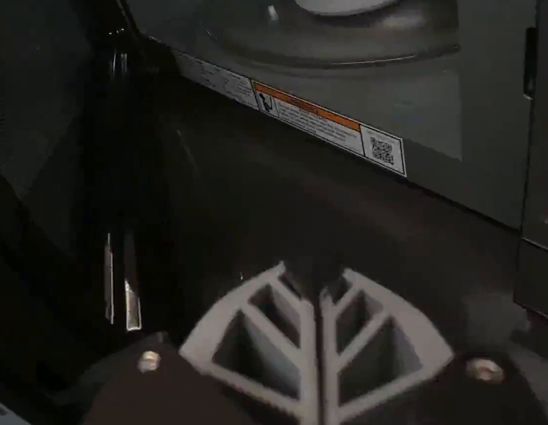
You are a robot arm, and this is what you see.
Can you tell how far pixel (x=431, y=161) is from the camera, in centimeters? Around 24.2 centimeters.
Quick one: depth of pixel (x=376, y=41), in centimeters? Close to 30.2 centimeters.
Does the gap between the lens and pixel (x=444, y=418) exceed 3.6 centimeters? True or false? true
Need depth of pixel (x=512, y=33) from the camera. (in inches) It's roughly 6.2 inches from the lens.
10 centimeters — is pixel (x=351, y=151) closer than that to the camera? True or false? false
